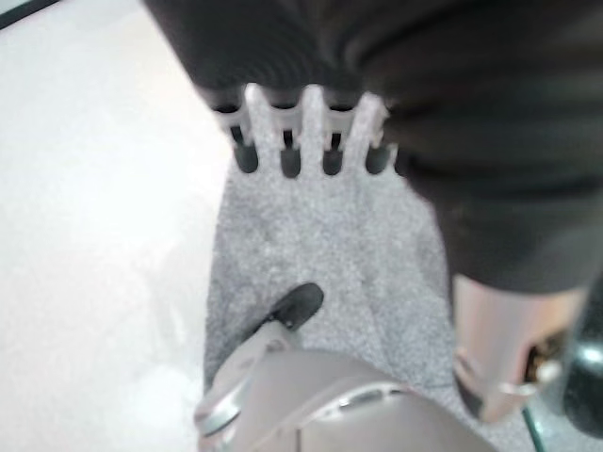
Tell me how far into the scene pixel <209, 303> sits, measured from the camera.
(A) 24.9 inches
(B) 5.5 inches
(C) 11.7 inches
A

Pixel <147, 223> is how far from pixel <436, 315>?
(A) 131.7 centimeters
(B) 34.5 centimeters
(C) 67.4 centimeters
C

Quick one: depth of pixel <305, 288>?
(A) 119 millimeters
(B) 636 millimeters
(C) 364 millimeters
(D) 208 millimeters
B

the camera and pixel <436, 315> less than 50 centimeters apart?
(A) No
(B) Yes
A

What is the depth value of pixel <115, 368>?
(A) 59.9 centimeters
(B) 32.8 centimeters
A

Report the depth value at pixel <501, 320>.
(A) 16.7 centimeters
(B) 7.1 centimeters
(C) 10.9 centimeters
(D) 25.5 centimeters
C

